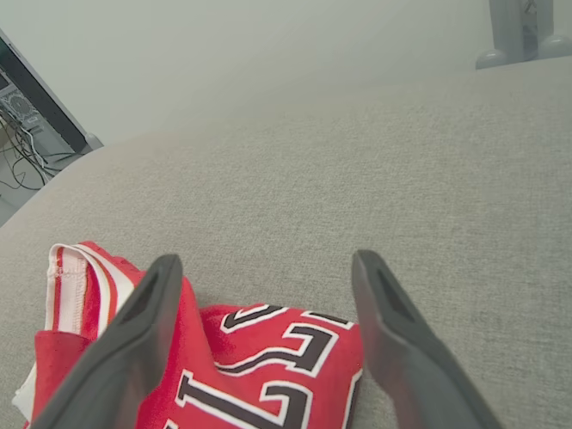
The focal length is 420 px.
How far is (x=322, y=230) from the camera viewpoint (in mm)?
263

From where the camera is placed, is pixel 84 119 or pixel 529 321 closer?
pixel 529 321

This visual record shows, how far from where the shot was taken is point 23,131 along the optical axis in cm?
148.3

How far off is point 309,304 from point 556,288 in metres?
0.11

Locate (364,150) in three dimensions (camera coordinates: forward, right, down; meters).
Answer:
(0.307, 0.055, -0.046)

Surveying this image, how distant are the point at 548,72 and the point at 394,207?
0.448 ft

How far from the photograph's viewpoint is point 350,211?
0.26 meters

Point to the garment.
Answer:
(244, 401)

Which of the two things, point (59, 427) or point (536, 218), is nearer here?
point (59, 427)

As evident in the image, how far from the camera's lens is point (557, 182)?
0.20m

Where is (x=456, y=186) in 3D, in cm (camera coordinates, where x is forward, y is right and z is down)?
(23.4, 9.1, -1.5)

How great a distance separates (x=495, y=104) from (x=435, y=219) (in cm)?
10.2

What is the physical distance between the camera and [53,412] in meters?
0.06

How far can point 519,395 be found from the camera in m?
0.15

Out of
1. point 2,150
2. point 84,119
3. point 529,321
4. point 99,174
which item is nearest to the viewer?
point 529,321

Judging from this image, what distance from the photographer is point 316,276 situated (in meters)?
0.23

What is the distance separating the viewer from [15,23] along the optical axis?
2.689 ft

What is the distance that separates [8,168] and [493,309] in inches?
82.33
